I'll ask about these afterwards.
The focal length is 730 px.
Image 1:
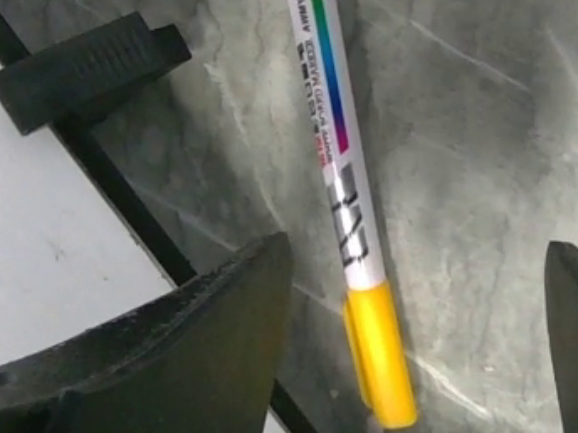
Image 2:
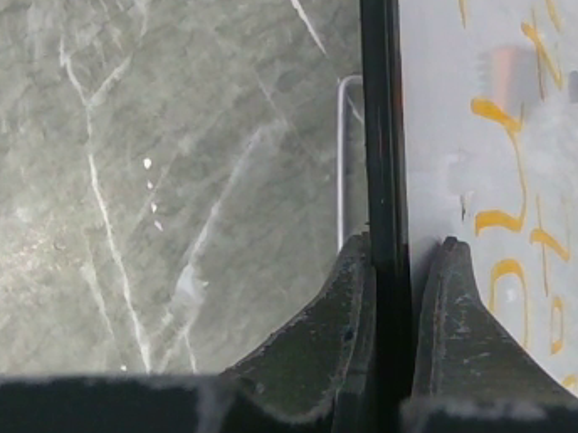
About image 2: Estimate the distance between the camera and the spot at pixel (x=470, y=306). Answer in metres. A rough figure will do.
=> About 0.10 metres.
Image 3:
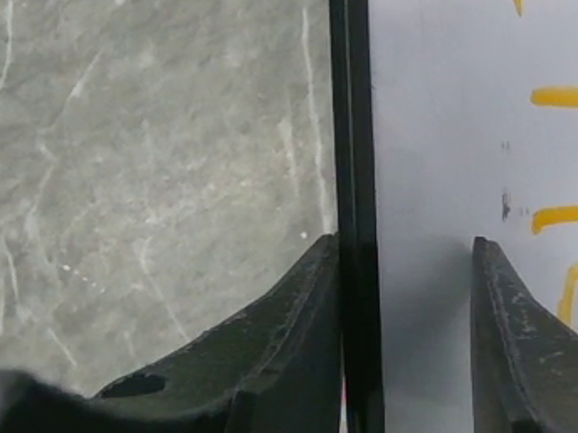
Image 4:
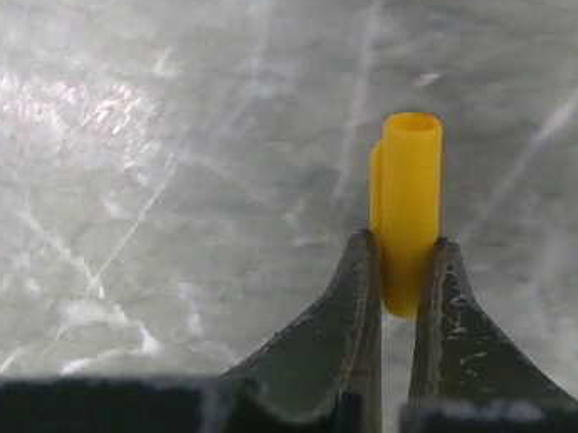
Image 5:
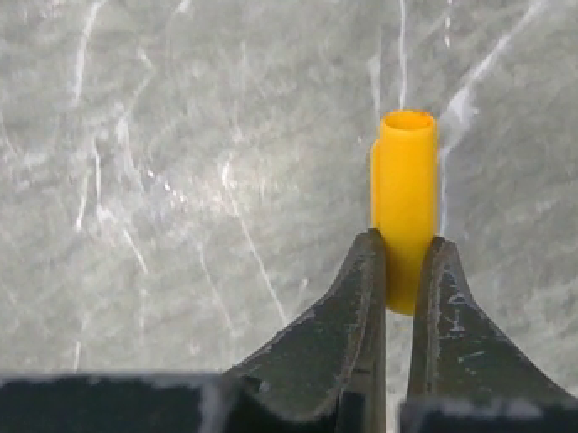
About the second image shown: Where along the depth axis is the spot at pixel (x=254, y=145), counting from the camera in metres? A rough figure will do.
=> Depth: 0.37 metres.
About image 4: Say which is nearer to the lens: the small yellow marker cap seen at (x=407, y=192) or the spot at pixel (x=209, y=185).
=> The closer one is the small yellow marker cap seen at (x=407, y=192).
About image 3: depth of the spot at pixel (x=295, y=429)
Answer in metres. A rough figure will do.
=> Estimated at 0.09 metres.
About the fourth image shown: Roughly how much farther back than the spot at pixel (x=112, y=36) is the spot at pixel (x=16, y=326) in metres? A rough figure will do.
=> Roughly 0.03 metres farther from the camera.
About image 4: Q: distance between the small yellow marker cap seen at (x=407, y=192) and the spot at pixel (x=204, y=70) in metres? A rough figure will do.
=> They're about 0.05 metres apart.
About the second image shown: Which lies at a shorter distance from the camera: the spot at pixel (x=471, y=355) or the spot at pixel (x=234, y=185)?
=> The spot at pixel (x=471, y=355) sits closer.
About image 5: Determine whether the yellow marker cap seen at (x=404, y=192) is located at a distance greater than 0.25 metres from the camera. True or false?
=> false
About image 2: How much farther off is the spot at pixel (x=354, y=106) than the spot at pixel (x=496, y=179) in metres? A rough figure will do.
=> The spot at pixel (x=354, y=106) sits 0.20 metres further back.
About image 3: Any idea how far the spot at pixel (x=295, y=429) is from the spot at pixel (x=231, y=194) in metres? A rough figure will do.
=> About 0.24 metres, straight-line.
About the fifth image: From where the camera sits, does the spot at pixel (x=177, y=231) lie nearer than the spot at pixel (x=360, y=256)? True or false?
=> false
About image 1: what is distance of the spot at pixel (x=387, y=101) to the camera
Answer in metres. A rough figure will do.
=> Approximately 0.17 metres.
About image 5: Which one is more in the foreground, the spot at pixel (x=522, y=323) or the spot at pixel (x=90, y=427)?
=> The spot at pixel (x=90, y=427) sits closer.
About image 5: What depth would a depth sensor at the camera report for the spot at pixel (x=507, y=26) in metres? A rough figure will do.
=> It's about 0.33 metres away.
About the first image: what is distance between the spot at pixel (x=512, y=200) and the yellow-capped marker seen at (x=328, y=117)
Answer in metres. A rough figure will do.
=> Around 0.05 metres, point to point.
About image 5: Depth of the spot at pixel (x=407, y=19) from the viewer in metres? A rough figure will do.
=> Estimated at 0.33 metres.
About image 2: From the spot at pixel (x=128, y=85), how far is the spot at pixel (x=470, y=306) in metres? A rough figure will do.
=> That's roughly 0.28 metres.
